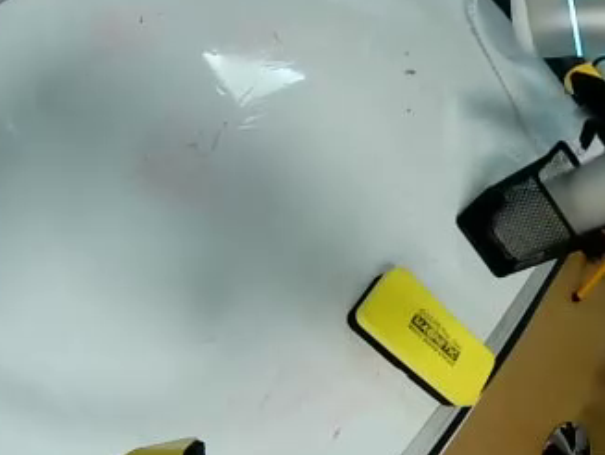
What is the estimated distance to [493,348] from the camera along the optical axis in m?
0.29

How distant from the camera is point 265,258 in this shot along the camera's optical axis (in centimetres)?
26.2

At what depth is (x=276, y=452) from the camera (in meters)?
0.22

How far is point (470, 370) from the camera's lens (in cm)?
24.6

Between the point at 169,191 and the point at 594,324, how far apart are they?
6.338 ft

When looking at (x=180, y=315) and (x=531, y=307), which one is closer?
(x=180, y=315)

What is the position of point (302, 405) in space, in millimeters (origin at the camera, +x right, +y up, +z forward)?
(-5, -112, 232)

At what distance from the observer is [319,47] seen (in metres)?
0.35

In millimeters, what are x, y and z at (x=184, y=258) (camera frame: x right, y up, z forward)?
(-78, -17, 246)

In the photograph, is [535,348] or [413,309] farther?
[535,348]

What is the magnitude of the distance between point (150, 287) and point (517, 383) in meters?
1.40

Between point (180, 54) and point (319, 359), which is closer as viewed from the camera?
point (319, 359)

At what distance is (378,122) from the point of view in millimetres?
337

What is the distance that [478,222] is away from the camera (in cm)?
31.8

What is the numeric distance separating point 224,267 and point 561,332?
1.62 metres

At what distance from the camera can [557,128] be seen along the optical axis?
0.45 metres

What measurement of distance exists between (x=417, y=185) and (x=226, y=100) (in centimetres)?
17.6
